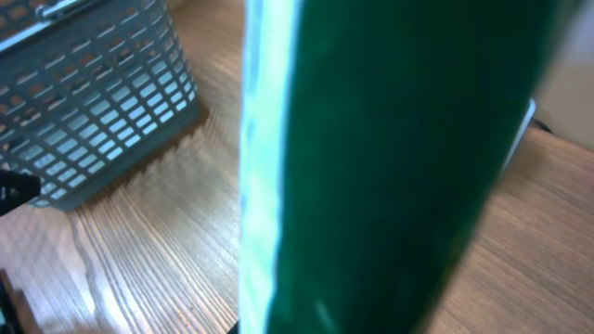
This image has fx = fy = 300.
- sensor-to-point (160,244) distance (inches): 18.3
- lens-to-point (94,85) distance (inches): 16.4
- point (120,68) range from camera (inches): 16.9
